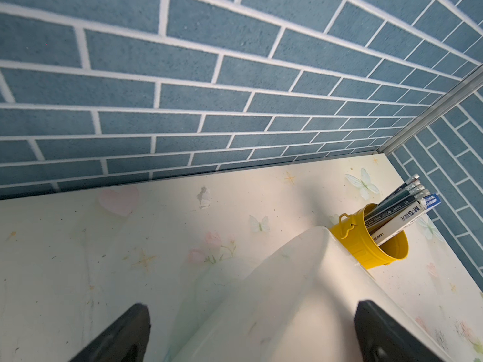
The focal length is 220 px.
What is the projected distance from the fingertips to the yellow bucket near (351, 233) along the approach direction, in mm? 228 mm
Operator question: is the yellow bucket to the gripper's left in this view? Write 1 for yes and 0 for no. 0
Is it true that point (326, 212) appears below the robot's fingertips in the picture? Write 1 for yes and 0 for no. 0
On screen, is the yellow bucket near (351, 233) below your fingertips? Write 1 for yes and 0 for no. 0
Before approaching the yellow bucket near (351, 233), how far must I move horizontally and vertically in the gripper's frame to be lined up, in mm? right: 167 mm; down: 150 mm
